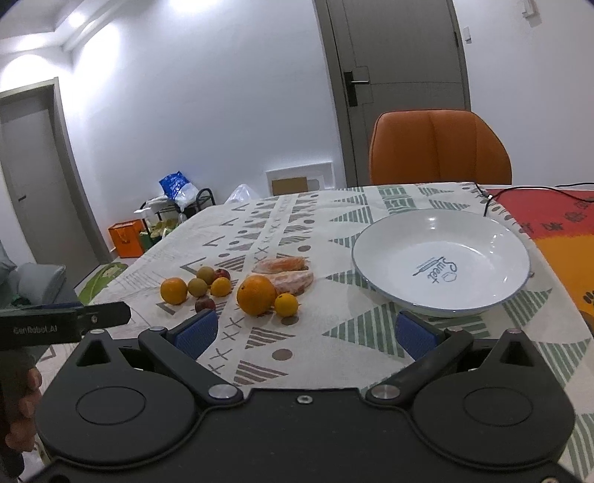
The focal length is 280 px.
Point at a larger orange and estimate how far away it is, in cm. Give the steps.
Position in the image: (256, 294)
Edge pixels: (245, 312), (267, 278)
Size in the image = √((267 - 245)² + (312 - 278)²) = 40 px
True size ≈ 4.4 cm
Depth = focal length × true size / size in the image = 280 × 4.4 / 40 = 30.8 cm
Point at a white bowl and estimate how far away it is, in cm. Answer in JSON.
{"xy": [438, 262], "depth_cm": 30.6}
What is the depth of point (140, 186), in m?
2.07
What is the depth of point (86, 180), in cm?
201.9
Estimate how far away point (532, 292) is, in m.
0.22
